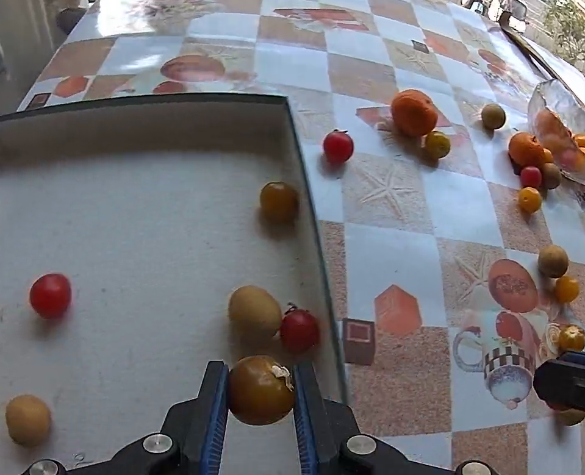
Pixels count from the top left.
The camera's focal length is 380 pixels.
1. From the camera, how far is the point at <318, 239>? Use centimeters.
18.6 centimetres.
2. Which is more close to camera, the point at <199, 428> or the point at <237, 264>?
The point at <199, 428>.
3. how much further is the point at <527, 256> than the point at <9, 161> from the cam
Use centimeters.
5.0 centimetres.
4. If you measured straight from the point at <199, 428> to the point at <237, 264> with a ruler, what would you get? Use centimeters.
12.7 centimetres.
